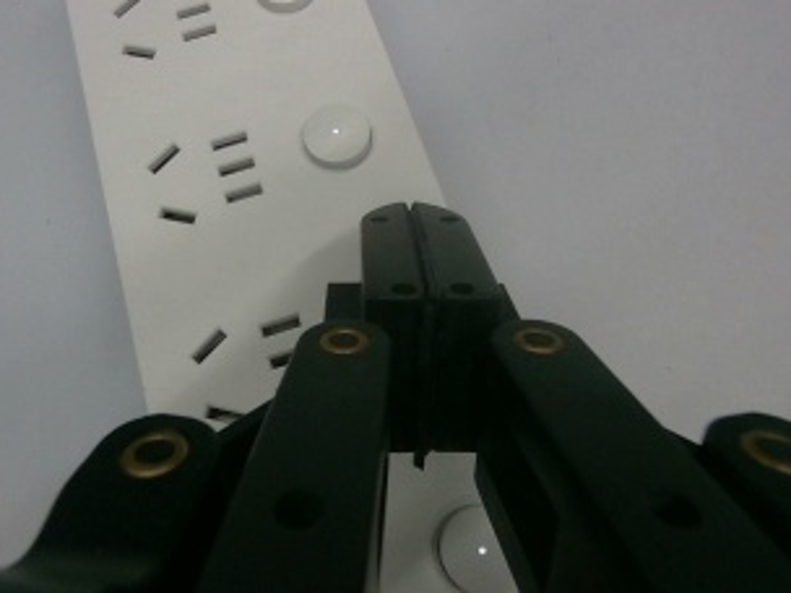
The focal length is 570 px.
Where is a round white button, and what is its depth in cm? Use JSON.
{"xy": [336, 136], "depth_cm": 11.8}
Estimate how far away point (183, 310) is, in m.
0.110
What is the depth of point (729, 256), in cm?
14.4
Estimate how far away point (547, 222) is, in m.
0.149
